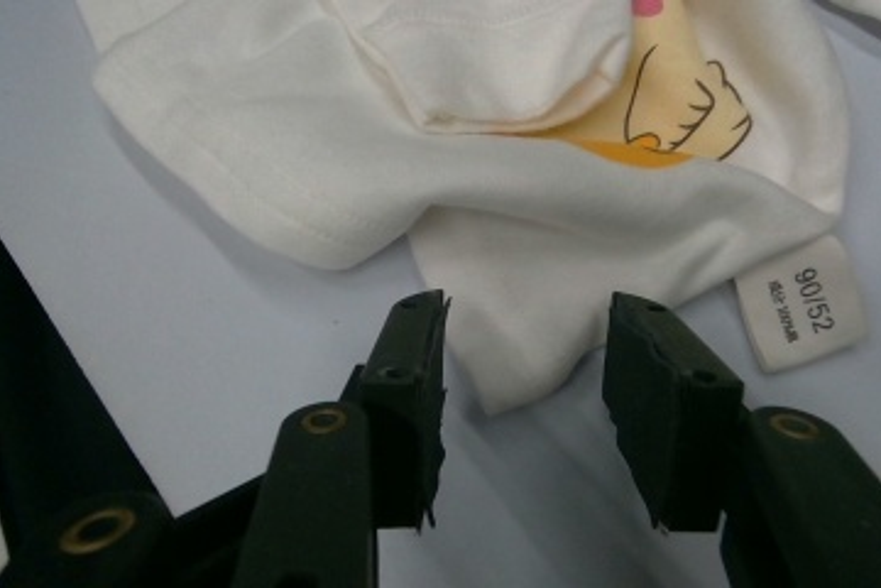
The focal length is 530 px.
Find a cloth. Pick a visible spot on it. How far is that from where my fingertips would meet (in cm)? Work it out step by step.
Where the fingertips would meet: at (516, 325), depth ~ 11.2 cm
Cloth: at (238, 84), depth ~ 14.8 cm
Ahead = object depth - fingertip depth = 14.8 - 11.2 = 3.6 cm
Right of the fingertips ~ -7.5 cm
Down from the fingertips ~ -6.5 cm
Distance = sqrt(ahead**2 + right**2 + down**2) = sqrt(3.6**2 + (-7.5)**2 + (-6.5)**2) = 10.6 cm
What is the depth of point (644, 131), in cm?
13.3
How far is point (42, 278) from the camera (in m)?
0.140
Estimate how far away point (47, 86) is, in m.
0.167
